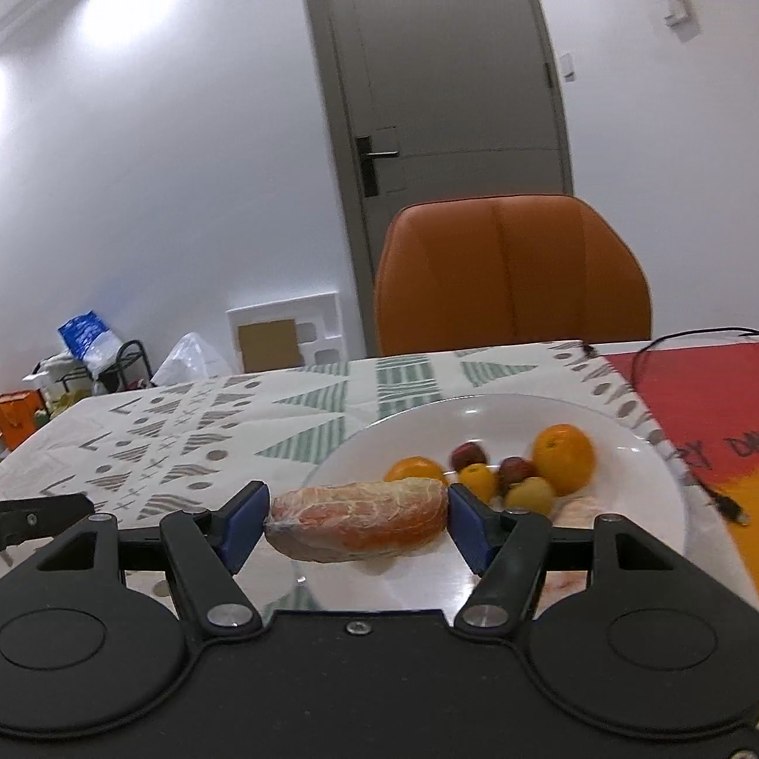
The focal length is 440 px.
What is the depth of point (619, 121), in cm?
93.4
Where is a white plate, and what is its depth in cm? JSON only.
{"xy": [643, 468], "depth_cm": 20.4}
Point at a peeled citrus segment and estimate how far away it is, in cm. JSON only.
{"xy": [359, 521], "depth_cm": 11.4}
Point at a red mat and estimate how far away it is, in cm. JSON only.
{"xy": [725, 421], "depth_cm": 27.2}
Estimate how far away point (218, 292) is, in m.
1.70
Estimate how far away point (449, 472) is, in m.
0.27
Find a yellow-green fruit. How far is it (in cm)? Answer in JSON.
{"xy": [530, 494], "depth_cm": 21.9}
